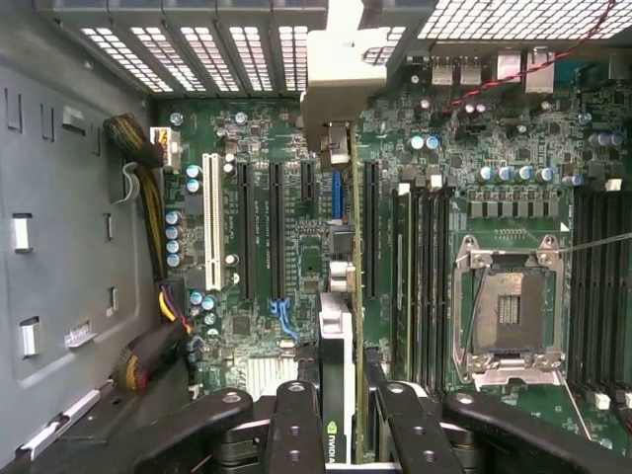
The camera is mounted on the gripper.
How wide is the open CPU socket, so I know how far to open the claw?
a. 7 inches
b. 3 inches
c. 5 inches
b
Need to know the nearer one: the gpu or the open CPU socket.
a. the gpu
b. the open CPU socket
a
